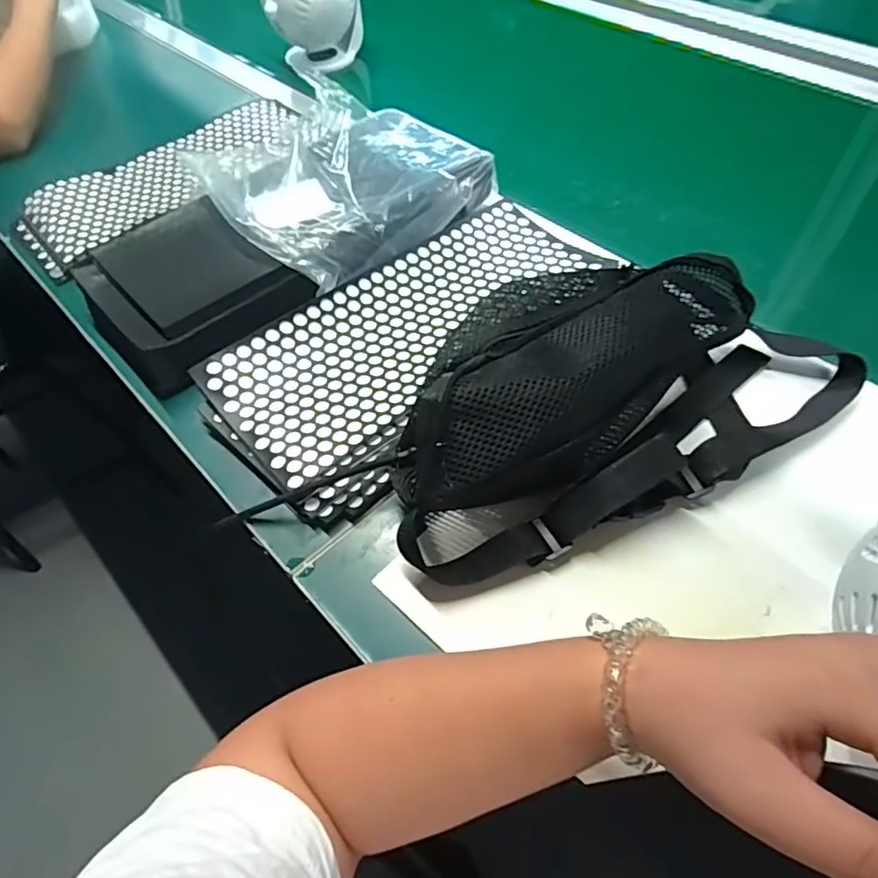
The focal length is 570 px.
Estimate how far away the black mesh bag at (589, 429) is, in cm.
37.3
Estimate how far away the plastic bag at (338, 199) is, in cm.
51.0
